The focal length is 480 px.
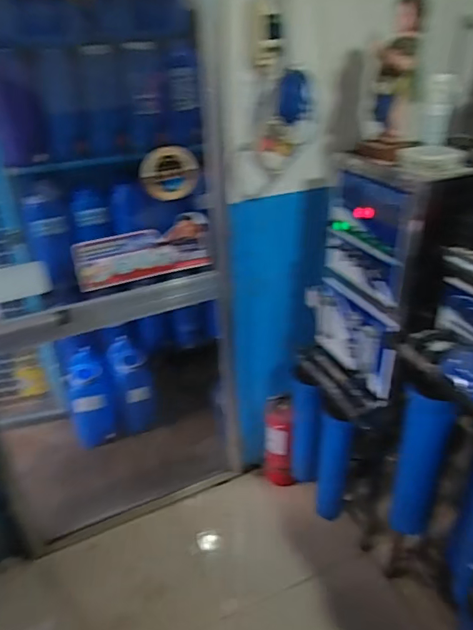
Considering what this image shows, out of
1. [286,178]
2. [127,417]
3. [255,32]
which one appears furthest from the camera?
[127,417]

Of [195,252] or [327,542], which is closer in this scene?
[195,252]

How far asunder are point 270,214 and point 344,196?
263 mm

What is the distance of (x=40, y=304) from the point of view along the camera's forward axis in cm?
203.6

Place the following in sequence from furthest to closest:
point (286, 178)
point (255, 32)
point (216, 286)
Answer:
point (216, 286) > point (286, 178) > point (255, 32)

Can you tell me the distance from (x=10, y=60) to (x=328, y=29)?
1.12m

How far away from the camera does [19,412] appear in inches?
88.75

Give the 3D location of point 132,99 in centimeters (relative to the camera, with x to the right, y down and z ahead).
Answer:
(-41.5, -85.7, 193.8)

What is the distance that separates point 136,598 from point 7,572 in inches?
18.41

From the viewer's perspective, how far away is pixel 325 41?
127.2 centimetres

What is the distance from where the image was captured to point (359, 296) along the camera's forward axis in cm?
141.8

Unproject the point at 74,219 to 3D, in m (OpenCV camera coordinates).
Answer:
(-0.688, -0.406, 2.055)

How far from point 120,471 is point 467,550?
145.4 cm

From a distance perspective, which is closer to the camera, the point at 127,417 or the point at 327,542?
the point at 327,542

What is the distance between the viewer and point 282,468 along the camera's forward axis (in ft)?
6.27

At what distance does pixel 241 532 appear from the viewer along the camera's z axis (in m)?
1.96

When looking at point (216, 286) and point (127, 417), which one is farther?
point (127, 417)

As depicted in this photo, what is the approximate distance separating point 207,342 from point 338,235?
126.3 centimetres

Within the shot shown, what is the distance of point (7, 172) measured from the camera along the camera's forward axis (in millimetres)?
1884

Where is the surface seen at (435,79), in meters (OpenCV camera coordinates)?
(0.500, -0.592, 1.228)

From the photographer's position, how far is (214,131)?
1.37 m

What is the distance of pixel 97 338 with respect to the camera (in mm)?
2304

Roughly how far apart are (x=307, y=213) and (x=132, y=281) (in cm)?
61.8
